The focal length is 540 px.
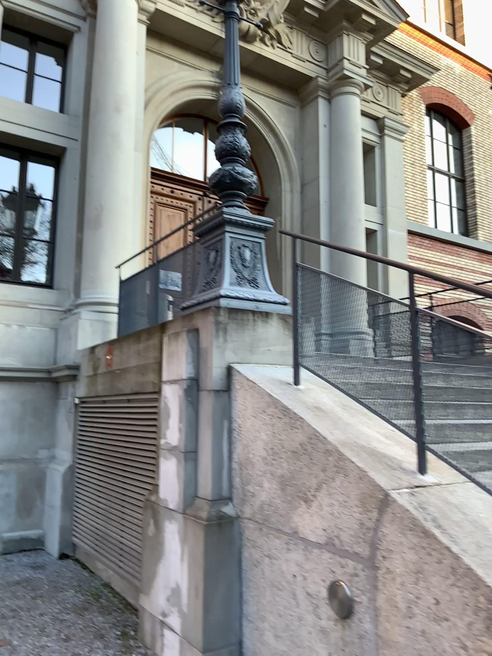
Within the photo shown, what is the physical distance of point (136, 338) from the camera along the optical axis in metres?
4.43

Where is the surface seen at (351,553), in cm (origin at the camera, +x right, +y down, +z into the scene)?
(49, 107, 250)

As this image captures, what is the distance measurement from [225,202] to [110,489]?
2.73 metres

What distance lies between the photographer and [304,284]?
11.3ft

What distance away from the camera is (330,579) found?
2.61m

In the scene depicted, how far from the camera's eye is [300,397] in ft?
10.4

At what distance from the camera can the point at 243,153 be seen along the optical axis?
14.0ft

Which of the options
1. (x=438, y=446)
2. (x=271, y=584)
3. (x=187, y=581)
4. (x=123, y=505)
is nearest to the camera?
(x=438, y=446)

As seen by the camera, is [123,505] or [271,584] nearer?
[271,584]

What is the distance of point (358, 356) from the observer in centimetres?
300

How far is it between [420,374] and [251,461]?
1201mm

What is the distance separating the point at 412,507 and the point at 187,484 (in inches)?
66.2

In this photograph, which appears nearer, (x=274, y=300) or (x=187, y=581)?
(x=187, y=581)

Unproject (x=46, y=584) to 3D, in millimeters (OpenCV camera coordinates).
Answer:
(-1713, 2268, 4684)

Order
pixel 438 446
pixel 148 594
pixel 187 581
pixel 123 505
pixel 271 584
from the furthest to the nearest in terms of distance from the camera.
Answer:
pixel 123 505, pixel 148 594, pixel 187 581, pixel 271 584, pixel 438 446

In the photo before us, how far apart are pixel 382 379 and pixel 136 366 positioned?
224 cm

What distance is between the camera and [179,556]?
3.36m

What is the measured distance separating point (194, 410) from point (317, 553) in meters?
1.23

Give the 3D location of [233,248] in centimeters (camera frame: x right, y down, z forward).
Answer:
(-9, -53, 400)

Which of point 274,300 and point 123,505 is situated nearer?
point 274,300

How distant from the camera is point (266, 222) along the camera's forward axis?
163 inches

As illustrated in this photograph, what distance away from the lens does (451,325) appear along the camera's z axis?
2.44m

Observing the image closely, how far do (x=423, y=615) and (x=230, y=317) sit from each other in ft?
7.03
